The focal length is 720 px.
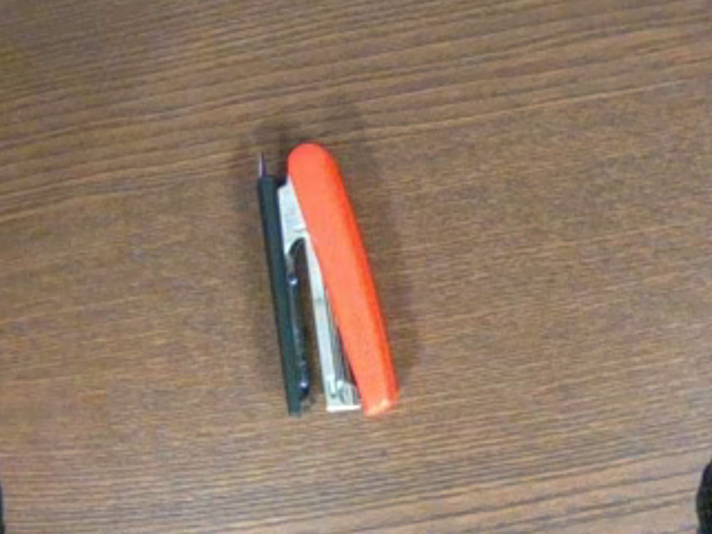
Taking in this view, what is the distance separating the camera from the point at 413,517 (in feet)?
0.929

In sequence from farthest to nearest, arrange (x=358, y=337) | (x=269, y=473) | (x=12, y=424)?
(x=12, y=424)
(x=269, y=473)
(x=358, y=337)

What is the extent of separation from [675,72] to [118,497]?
0.923ft

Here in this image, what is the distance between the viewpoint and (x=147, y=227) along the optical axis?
1.007 feet

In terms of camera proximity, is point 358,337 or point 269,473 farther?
point 269,473

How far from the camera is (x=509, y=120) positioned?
28.2 centimetres

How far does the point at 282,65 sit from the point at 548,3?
0.364ft

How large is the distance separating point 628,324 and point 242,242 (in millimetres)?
155

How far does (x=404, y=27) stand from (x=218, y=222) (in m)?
0.112

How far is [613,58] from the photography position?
0.903 feet

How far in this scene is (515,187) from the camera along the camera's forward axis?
11.04 inches

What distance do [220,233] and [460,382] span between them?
0.376ft

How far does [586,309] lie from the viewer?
27.4 centimetres

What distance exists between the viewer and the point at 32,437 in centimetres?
31.3

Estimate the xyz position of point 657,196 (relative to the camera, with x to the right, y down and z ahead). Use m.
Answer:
(0.114, -0.027, 0.271)

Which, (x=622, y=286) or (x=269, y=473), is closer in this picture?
(x=622, y=286)

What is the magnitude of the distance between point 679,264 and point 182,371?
0.200m

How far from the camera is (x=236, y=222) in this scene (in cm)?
30.0

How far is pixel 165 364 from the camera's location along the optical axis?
0.995 ft

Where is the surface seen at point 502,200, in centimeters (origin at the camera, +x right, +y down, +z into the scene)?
(5.7, -2.6, 28.1)

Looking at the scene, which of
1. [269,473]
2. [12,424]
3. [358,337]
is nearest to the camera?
[358,337]

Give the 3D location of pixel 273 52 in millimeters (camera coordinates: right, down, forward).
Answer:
(-35, -91, 300)
